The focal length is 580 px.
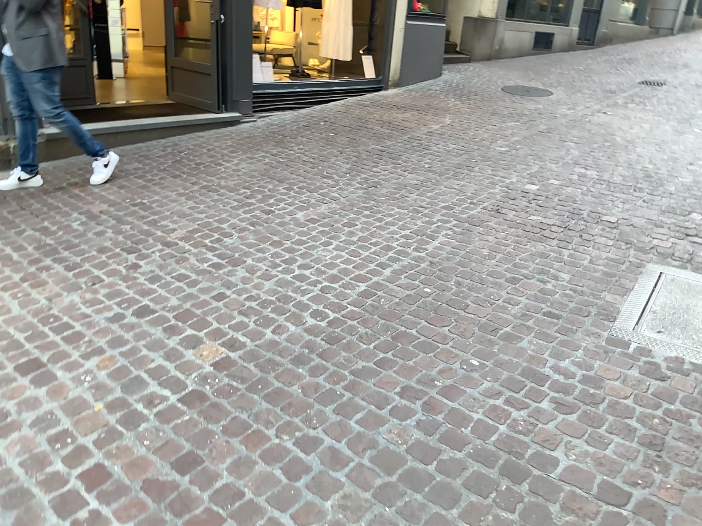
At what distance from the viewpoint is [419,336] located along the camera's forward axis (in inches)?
102

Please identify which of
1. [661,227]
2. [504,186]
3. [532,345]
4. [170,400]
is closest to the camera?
[170,400]

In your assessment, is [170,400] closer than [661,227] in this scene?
Yes

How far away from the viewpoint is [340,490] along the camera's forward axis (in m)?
1.79

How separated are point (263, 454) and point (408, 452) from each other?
19.0 inches

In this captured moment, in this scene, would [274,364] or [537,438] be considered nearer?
[537,438]

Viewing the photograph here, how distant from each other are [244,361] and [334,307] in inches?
23.4

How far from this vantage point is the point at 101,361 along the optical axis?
2.39 m

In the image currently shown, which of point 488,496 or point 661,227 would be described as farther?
point 661,227

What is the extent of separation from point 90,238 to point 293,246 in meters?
1.23

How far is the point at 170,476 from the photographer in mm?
1826

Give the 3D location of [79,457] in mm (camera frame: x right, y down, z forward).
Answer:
(-869, 636, 1904)

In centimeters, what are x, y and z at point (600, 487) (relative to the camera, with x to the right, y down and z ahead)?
(79, 69, 179)

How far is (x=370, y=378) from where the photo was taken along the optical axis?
2307mm

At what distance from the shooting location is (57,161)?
15.6 feet

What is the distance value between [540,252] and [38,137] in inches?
141

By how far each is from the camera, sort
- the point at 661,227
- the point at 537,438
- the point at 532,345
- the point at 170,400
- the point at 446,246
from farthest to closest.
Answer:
the point at 661,227 → the point at 446,246 → the point at 532,345 → the point at 170,400 → the point at 537,438

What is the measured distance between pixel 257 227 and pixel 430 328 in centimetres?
151

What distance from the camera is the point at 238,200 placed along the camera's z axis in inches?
163

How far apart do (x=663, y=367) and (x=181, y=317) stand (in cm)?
209

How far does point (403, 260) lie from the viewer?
332 centimetres

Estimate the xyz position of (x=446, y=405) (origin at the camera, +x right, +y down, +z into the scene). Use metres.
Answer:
(0.38, 0.53, 2.15)

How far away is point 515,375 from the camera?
2.32m
